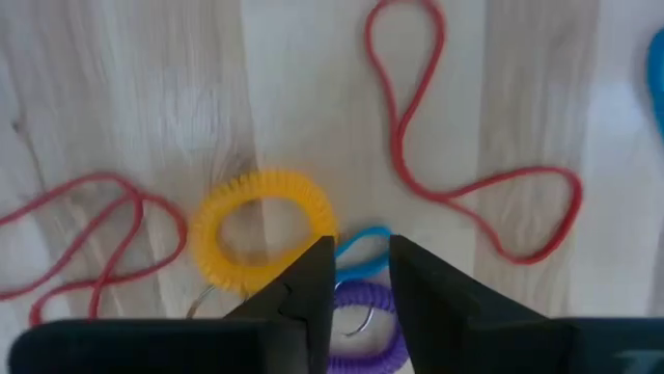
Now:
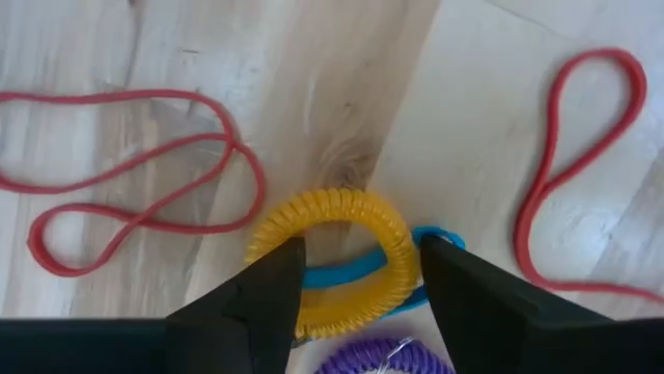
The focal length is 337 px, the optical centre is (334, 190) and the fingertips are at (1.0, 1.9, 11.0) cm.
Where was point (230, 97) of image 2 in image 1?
[120, 163]
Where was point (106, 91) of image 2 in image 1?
[31, 200]
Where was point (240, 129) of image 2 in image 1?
[142, 183]
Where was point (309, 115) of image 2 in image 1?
[187, 152]
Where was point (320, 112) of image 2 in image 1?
[192, 145]
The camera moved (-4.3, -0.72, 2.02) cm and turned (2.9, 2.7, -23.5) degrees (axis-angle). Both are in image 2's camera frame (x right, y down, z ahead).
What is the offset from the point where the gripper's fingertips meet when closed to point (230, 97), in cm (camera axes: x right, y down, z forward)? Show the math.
Match in image 1: (120, 163)
Lens distortion: small
Without the rotation = (120, 163) rotated by (-2.9, -2.7, 23.5) degrees = (126, 91)
Parallax in x = 126 − 230 = -104 px
Pixels from centre = 126 − 334 = -208 px
Depth = (focal length × move right − pixels from centre × move ahead) ÷ parallax = (337 × (-4.3) − (-208) × 2.02) ÷ (-104) = (-1449.1 − (-420.16)) ÷ (-104) = -1028.94 ÷ (-104) = 9.9 cm
Right of the camera = (x − centre x) × depth ÷ focal length = (230 − 334) × 9.9 ÷ 337 = -3.1 cm
Down from the camera = (y − centre y) × depth ÷ focal length = (97 − 190) × 9.9 ÷ 337 = -2.7 cm
Offset = (right, down, depth) − fingertips = (-3.1, -2.7, 9.9) − (1.0, 1.9, 11.0) = (-4.1, -4.6, -1.1) cm
Between the fingers? no
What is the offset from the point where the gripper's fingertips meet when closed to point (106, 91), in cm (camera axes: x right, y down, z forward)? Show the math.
Match in image 1: (31, 200)
Lens distortion: small
Without the rotation = (31, 200) rotated by (-2.9, -2.7, 23.5) degrees = (22, 88)
Parallax in x = 22 − 106 = -84 px
Pixels from centre = 22 − 334 = -312 px
Depth = (focal length × move right − pixels from centre × move ahead) ÷ parallax = (337 × (-4.3) − (-312) × 2.02) ÷ (-84) = (-1449.1 − (-630.24)) ÷ (-84) = -818.86 ÷ (-84) = 9.7 cm
Right of the camera = (x − centre x) × depth ÷ focal length = (106 − 334) × 9.7 ÷ 337 = -6.6 cm
Down from the camera = (y − centre y) × depth ÷ focal length = (91 − 190) × 9.7 ÷ 337 = -2.8 cm
Offset = (right, down, depth) − fingertips = (-6.6, -2.8, 9.7) − (1.0, 1.9, 11.0) = (-7.6, -4.7, -1.3) cm
Between the fingers? no
